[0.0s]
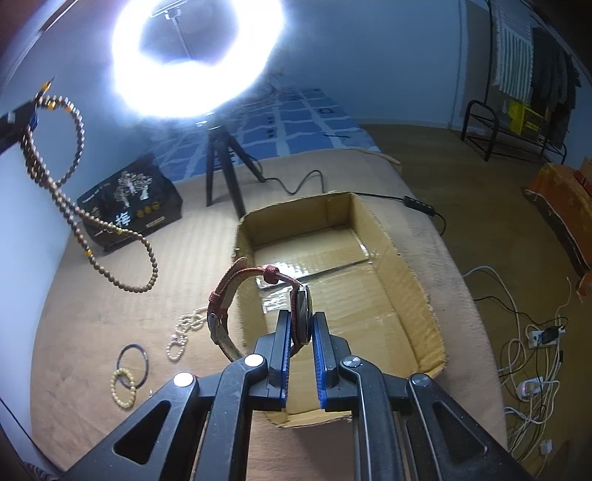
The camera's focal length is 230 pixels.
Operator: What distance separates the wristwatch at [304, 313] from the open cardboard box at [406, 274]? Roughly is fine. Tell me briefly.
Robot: Best guess: 6 inches.
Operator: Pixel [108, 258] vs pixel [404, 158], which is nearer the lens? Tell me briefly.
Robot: Pixel [108, 258] is the nearer one.
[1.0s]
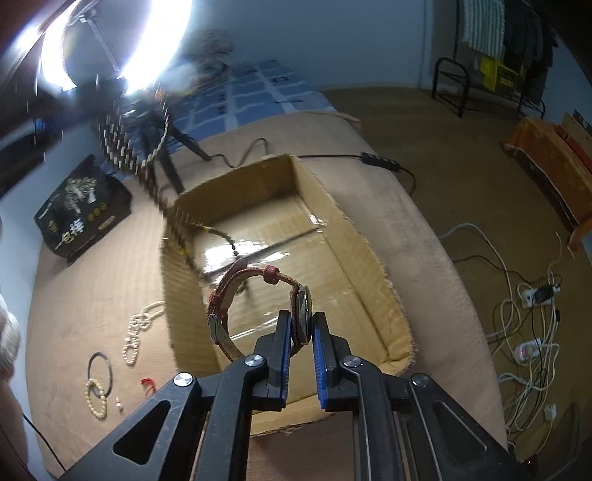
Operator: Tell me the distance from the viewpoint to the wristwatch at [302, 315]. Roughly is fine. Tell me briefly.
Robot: I'd estimate 4 inches.
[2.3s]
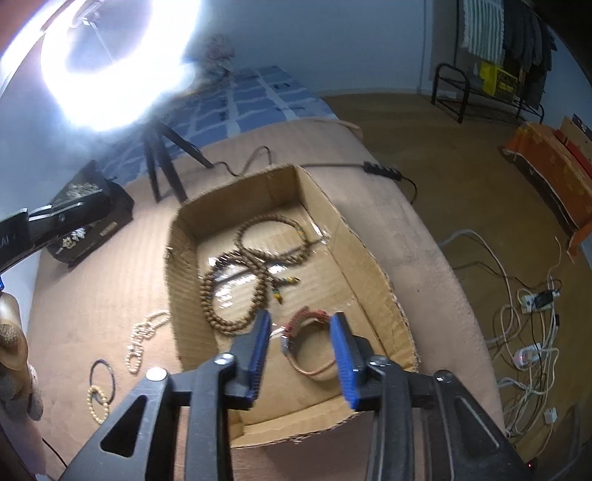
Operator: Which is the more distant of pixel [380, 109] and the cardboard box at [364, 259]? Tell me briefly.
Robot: Looks like pixel [380, 109].
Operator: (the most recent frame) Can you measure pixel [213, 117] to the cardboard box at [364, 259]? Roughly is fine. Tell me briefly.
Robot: Just about 27 inches.
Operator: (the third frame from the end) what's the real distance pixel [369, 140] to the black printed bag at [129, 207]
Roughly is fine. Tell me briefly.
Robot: Estimated: 25 inches.
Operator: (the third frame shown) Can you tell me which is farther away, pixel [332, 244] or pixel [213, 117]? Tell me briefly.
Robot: I'd go with pixel [213, 117].
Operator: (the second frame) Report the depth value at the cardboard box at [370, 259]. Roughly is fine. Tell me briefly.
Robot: Close to 7 inches.
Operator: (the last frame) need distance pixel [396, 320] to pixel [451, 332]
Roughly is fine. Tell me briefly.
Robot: I get 4 inches.
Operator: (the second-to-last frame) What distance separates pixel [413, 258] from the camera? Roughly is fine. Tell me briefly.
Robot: Around 10 inches.
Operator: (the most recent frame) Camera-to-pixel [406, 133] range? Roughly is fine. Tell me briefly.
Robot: About 39 inches.
